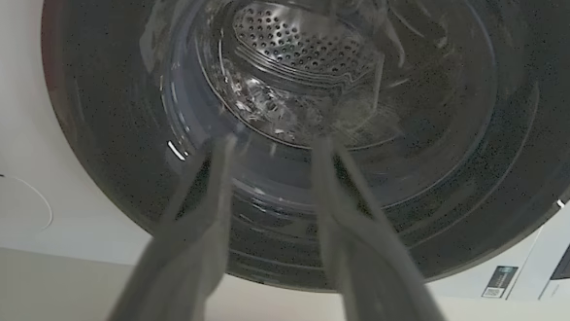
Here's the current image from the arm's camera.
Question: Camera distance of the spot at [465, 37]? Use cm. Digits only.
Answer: 39.8

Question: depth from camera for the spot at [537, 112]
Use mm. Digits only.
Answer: 422

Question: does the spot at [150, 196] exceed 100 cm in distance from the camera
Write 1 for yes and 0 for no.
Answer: 0

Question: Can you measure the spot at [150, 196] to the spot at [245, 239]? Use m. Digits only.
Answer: 0.130

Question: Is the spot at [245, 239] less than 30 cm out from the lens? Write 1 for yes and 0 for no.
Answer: 0

